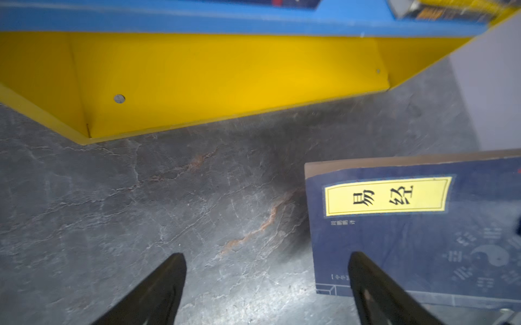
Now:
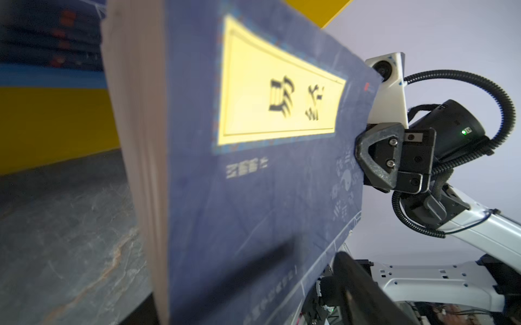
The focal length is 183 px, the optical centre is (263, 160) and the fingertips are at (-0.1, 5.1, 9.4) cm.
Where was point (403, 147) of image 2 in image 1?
out of view
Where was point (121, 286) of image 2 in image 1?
[273, 243]
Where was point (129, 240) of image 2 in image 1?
[283, 203]
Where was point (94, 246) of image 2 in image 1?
[258, 199]
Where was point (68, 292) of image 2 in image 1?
[240, 231]
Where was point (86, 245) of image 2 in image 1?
[254, 196]
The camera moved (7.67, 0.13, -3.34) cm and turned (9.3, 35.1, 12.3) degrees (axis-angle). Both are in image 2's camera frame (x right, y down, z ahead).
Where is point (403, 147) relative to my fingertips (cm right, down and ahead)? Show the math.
Match in image 1: out of view, so can't triangulate
Depth ≈ 20.0 cm
Right of the camera = (x − centre x) × depth / focal length = (403 − 263) × 20.0 / 183 = 15.3 cm
Down from the camera = (y − centre y) × depth / focal length = (147 − 160) × 20.0 / 183 = -1.4 cm
From the fingertips = (right, down, depth) − fingertips = (15.3, -1.4, 20.0) − (-0.1, 5.1, 9.4) = (15.4, -6.5, 10.6) cm
Is that point where the fingertips would close? no
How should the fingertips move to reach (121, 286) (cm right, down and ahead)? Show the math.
Match in image 1: (273, 243)
Lens distortion: small
Corrected for the turn = (273, 243) rotated by (-9.3, -35.1, -12.3) degrees = (172, 307)
Shift in x = 172 − 121 = 51 px
Pixels from centre = 172 − 263 = -91 px
Depth = (focal length × move right − pixels from centre × move ahead) / shift = (183 × 7.67 − (-91) × (-3.34)) / 51 = (1403.61 − 303.94) / 51 = 1099.67 / 51 = 21.6 cm
Right of the camera ≈ -16.9 cm
Down from the camera ≈ 14.0 cm
From the fingertips = (right, down, depth) − fingertips = (-16.9, 14.0, 21.6) − (-0.1, 5.1, 9.4) = (-16.8, 8.9, 12.2) cm
Is that point where the fingertips would close? no
